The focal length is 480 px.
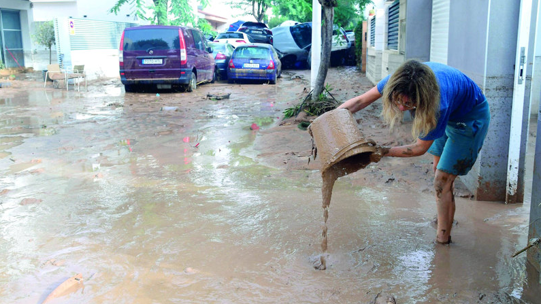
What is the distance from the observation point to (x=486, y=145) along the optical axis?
454 cm

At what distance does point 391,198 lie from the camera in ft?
16.1

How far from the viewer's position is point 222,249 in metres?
3.76

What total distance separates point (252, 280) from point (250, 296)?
20 cm

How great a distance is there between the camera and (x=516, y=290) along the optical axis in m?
3.11

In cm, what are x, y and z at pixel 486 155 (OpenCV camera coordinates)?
(205, 3, 455)

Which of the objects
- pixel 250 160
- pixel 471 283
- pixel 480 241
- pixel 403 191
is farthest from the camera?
pixel 250 160

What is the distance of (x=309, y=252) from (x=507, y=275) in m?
1.40

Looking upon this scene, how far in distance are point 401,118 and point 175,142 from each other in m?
5.14

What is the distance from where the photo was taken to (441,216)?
3727mm

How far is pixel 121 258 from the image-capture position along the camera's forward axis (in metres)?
3.59

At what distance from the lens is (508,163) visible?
451cm

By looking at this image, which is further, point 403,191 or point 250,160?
point 250,160

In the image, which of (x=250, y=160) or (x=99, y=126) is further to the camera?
(x=99, y=126)

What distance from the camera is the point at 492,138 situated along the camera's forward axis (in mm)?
4506

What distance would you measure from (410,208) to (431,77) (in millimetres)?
2046

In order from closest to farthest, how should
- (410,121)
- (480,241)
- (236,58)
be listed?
1. (480,241)
2. (410,121)
3. (236,58)

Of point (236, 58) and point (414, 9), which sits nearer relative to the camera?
point (414, 9)

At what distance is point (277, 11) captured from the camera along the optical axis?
27.5 m

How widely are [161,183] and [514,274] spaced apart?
12.0 ft

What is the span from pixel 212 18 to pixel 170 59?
33.5 m

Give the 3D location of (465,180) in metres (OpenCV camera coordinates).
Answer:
(2.12, 0.31, 5.20)

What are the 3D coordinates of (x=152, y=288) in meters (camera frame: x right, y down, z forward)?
(-0.78, 0.90, 3.18)
